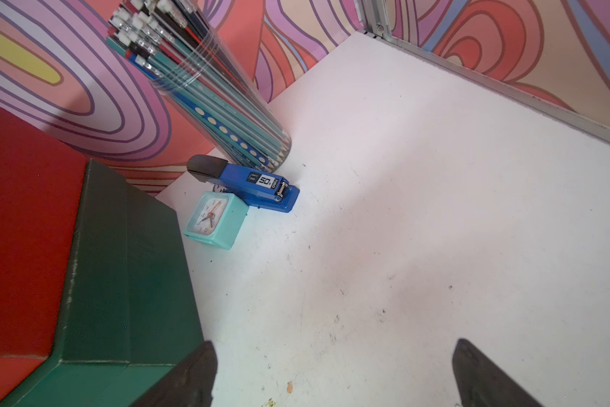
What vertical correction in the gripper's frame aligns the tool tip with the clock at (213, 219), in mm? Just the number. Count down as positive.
48

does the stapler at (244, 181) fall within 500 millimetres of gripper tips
yes

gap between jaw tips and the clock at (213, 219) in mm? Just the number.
255

